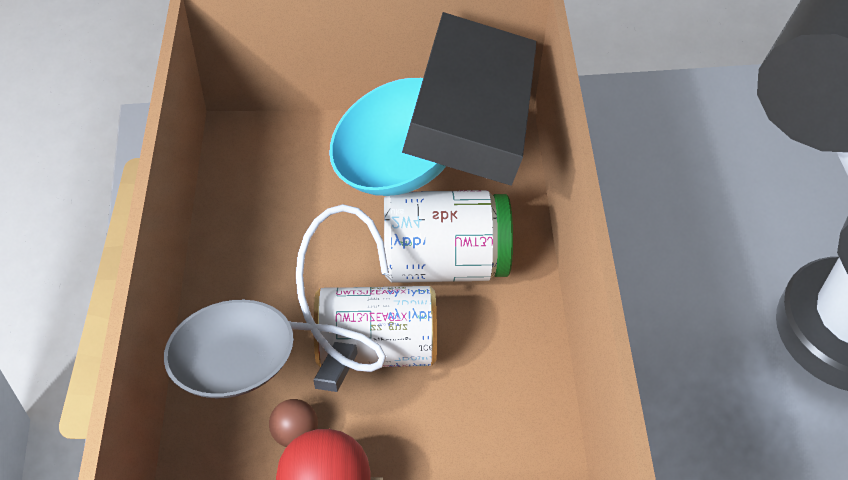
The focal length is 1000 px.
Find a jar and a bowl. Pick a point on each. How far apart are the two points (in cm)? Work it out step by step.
Jar: pixel (448, 236), depth: about 94.3 cm
Bowl: pixel (380, 142), depth: about 102.0 cm
Offset across the image: about 11.7 cm
Depth offset = 102.0 - 94.3 = 7.7 cm
Distance = sqrt(offset across the image^2 + depth offset^2) = sqrt(11.7^2 + 7.7^2) = 14.0 cm
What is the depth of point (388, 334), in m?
0.89
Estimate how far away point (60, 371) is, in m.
1.77
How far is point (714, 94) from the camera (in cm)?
119.0
